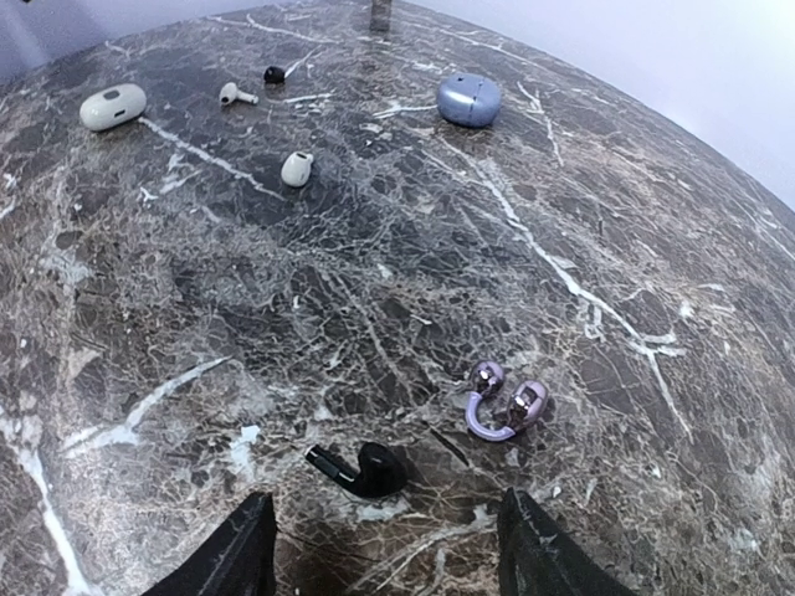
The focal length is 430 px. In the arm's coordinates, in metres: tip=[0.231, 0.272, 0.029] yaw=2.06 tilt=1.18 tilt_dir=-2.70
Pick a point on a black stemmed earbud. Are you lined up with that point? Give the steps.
Black stemmed earbud: at (365, 468)
Where the gripper would land if lowered straight down: (378, 533)
Gap right in the image: about -0.005 m
Gap up in the image: about 0.018 m
Image right, in the arm's axes = (cos(yaw), sin(yaw)) = (cos(2.06), sin(2.06)) = (-0.470, 0.883)
Image up, in the arm's axes = (-sin(yaw), cos(yaw)) = (-0.883, -0.470)
Move = gap right * image right + gap up * image up = -0.005 * (-0.470, 0.883) + 0.018 * (-0.883, -0.470) = (-0.014, -0.013) m
Goal = tip + move = (0.231, 0.272) + (-0.014, -0.013) = (0.217, 0.259) m
Distance to move = sqrt((-0.014)^2 + (-0.013)^2) = 0.019 m
Lined up (within 0.02 m)? 0.019 < 0.02, so yes
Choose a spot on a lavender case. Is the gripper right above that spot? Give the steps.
Lavender case: at (470, 98)
Where the gripper would land if lowered straight down: (378, 533)
Gap right in the image: about 0.058 m
Gap up in the image: about 0.258 m
Image right, in the arm's axes = (cos(yaw), sin(yaw)) = (cos(2.06), sin(2.06)) = (-0.470, 0.883)
Image up, in the arm's axes = (-sin(yaw), cos(yaw)) = (-0.883, -0.470)
Move = gap right * image right + gap up * image up = 0.058 * (-0.470, 0.883) + 0.258 * (-0.883, -0.470) = (-0.255, -0.070) m
Goal = tip + move = (0.231, 0.272) + (-0.255, -0.070) = (-0.024, 0.202) m
Distance to move = sqrt((-0.255)^2 + (-0.070)^2) = 0.264 m
Lined up (within 0.02 m)? 0.264 >= 0.02, so no
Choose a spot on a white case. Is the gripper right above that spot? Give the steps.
White case: at (112, 107)
Where the gripper would land if lowered straight down: (378, 533)
Gap right in the image: about -0.201 m
Gap up in the image: about 0.245 m
Image right, in the arm's axes = (cos(yaw), sin(yaw)) = (cos(2.06), sin(2.06)) = (-0.470, 0.883)
Image up, in the arm's axes = (-sin(yaw), cos(yaw)) = (-0.883, -0.470)
Move = gap right * image right + gap up * image up = -0.201 * (-0.470, 0.883) + 0.245 * (-0.883, -0.470) = (-0.122, -0.293) m
Goal = tip + move = (0.231, 0.272) + (-0.122, -0.293) = (0.109, -0.021) m
Distance to move = sqrt((-0.122)^2 + (-0.293)^2) = 0.317 m
Lined up (within 0.02 m)? 0.317 >= 0.02, so no
